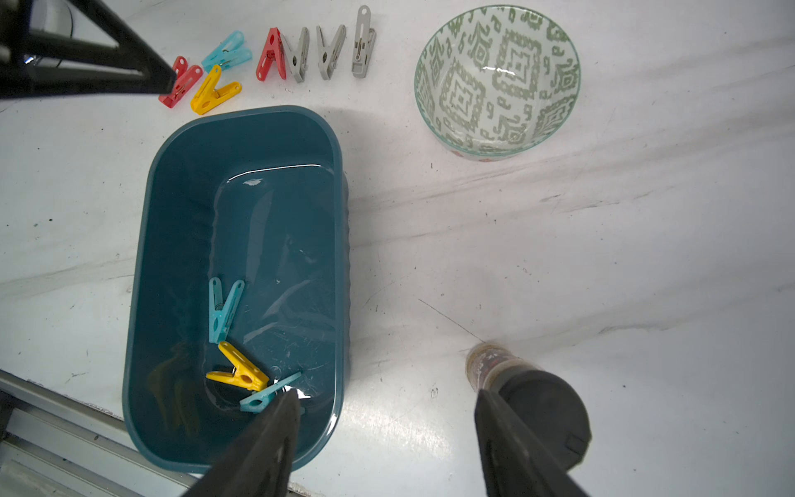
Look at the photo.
* **the light-blue clothespin at <230, 54> distance along gripper axis:** 0.311 m
* **depth to the red clothespin at <189, 76>:** 0.321 m
* **pre-approach end effector alignment for the light-blue clothespin at <230, 54>:** 0.183 m left / 0.131 m up
* **hand lateral shift for the red clothespin at <189, 76>:** 0.233 m left
* **tool tip to the yellow clothespin at <246, 377>:** 0.204 m
